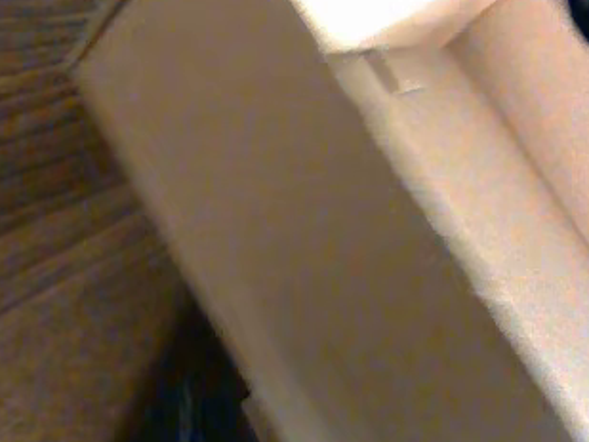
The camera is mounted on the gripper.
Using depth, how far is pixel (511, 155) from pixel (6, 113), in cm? approximately 18.9 centimeters
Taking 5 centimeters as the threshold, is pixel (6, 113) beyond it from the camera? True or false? true
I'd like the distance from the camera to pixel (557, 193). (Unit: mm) approximately 251 millimeters
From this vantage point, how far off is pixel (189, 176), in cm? approximately 10.2 centimeters
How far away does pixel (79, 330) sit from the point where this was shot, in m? approximately 0.131 meters
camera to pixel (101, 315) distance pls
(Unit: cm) approximately 13.6 centimeters
